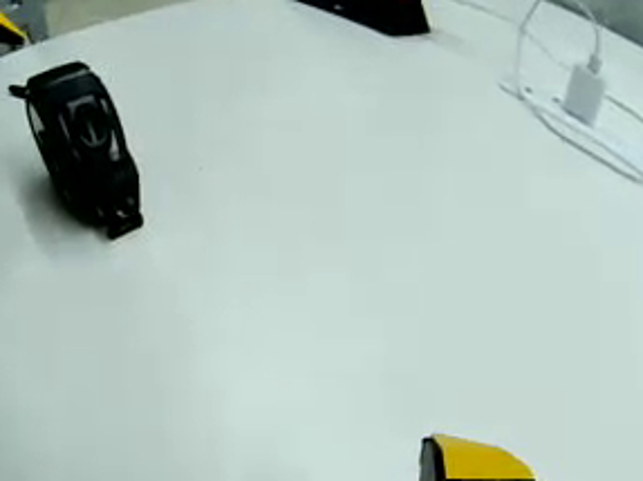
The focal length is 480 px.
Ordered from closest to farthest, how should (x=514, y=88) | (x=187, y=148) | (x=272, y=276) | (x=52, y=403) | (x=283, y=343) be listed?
1. (x=52, y=403)
2. (x=283, y=343)
3. (x=272, y=276)
4. (x=187, y=148)
5. (x=514, y=88)

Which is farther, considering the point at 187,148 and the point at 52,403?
the point at 187,148

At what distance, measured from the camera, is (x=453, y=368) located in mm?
220

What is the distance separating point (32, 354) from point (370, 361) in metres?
0.16

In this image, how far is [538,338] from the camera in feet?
0.78

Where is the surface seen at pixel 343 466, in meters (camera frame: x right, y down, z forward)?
(0.014, 0.092, 0.181)

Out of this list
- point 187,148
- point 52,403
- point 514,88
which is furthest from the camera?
point 514,88

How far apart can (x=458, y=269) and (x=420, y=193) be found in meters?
0.07

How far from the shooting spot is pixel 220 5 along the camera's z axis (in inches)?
22.42

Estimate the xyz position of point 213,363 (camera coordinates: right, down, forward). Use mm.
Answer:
(-47, 57, 208)

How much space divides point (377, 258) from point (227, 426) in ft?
0.41

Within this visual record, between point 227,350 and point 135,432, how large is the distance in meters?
0.06

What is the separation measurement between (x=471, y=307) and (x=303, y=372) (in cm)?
9.9

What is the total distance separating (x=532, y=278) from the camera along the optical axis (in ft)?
0.87

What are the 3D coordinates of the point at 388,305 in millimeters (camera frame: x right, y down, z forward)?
(36, 33, 243)

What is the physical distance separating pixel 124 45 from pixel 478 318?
0.45 meters

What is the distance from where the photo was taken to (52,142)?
247mm

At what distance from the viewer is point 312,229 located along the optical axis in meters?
0.28

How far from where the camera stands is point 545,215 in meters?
0.31

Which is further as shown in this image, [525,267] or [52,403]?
[525,267]

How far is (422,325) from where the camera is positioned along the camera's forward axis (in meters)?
0.24

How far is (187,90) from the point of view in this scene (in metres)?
0.39
